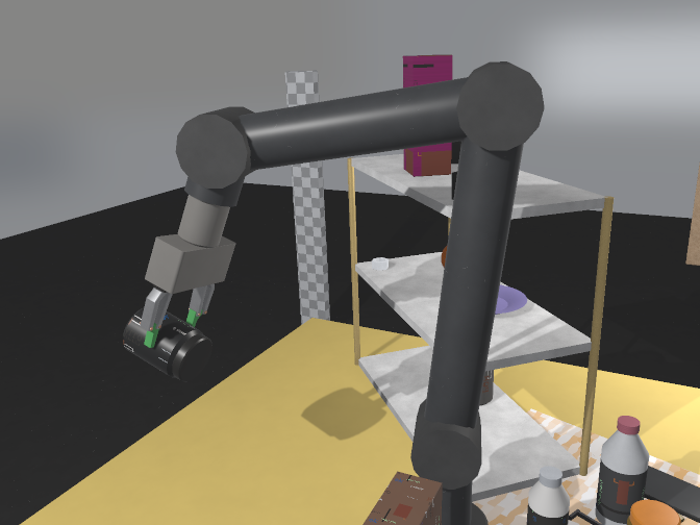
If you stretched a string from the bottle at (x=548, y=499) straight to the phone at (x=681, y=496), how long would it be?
~282 mm
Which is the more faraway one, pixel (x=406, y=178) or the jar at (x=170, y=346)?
pixel (x=406, y=178)
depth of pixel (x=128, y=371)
~2762 mm
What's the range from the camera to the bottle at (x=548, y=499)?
~857 mm
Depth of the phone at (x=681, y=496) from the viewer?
~985 mm
